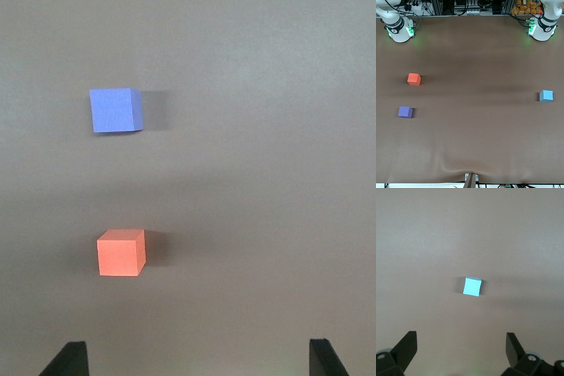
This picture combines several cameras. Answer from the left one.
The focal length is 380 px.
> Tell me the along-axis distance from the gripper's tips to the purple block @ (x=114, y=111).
About 0.395 meters along the axis.
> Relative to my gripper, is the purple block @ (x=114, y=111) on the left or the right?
Hmm, left.
